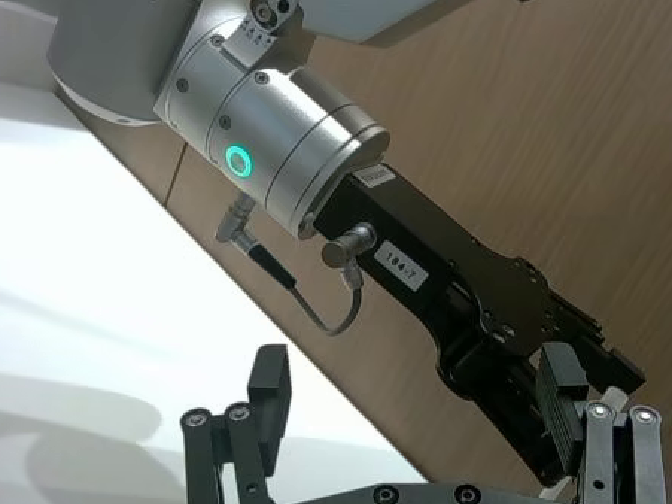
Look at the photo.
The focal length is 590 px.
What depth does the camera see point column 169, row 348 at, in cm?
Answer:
51 centimetres
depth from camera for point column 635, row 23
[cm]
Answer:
38 centimetres
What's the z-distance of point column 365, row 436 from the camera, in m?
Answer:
0.50 metres
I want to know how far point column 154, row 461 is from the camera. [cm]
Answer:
39 centimetres
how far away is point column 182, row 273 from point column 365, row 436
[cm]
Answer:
26 centimetres
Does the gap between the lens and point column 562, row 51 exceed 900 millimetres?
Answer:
no
